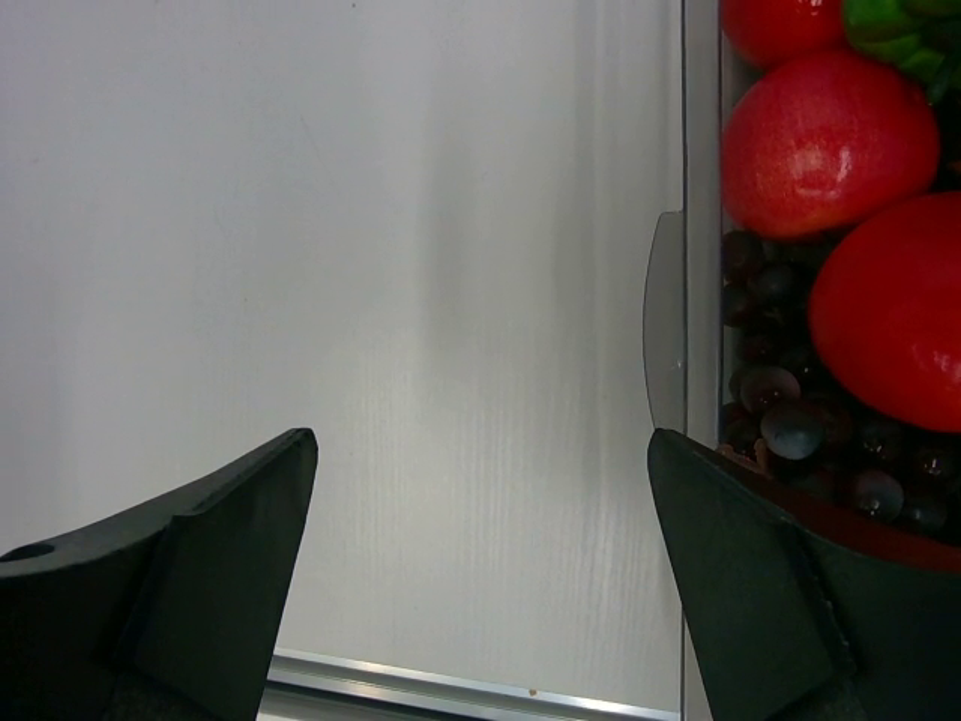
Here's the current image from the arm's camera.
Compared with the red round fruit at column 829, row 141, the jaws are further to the left in the image.
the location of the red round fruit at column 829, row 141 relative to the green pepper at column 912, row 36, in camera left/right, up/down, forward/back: 1.4 cm left, 2.6 cm down and 2.2 cm forward
